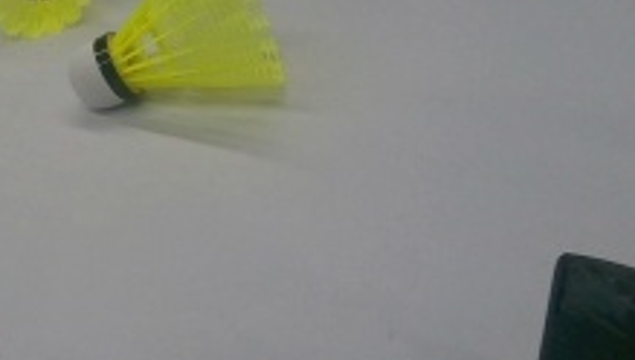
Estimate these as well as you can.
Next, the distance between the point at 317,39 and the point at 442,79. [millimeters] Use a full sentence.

The segment joining the point at 317,39 and the point at 442,79 has a length of 61 millimeters.

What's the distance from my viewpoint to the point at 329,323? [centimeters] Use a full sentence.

Relative to the camera, the point at 329,323 sits at a depth of 16.5 centimeters.

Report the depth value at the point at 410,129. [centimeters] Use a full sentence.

In camera coordinates, the point at 410,129 has a depth of 22.8 centimeters.

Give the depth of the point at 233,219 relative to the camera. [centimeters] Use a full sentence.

In this image, the depth of the point at 233,219 is roughly 19.8 centimeters.

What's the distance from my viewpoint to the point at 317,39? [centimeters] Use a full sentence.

The point at 317,39 sits 28.2 centimeters from the camera.

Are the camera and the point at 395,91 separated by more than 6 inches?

Yes

